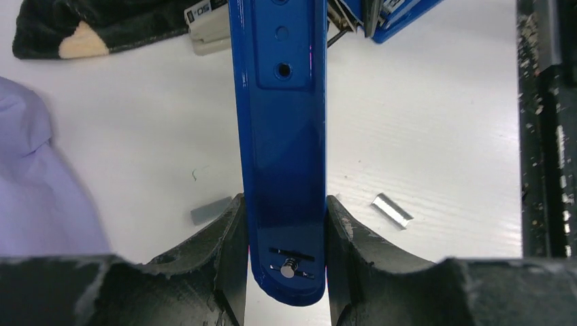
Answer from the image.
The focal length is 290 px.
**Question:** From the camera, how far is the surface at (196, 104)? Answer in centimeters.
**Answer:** 28.1 centimeters

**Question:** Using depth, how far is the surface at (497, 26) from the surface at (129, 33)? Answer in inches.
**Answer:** 16.0 inches

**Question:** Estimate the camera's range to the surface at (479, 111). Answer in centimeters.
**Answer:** 30.5 centimeters

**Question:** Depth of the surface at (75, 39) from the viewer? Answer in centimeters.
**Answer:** 28.1 centimeters

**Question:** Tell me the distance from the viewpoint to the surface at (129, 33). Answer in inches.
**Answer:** 11.4 inches

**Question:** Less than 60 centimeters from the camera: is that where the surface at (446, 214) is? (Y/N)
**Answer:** Y

